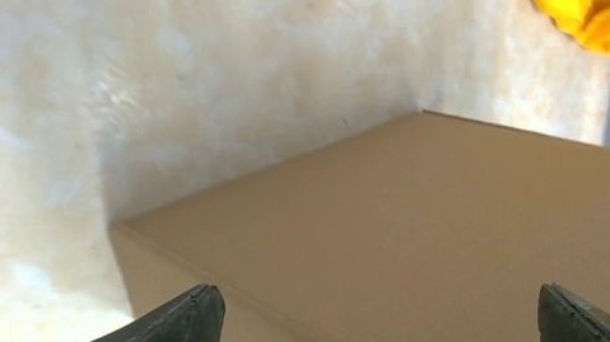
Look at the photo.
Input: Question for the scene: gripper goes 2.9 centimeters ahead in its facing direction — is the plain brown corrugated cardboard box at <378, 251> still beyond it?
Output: yes
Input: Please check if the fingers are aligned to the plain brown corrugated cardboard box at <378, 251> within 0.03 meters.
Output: no
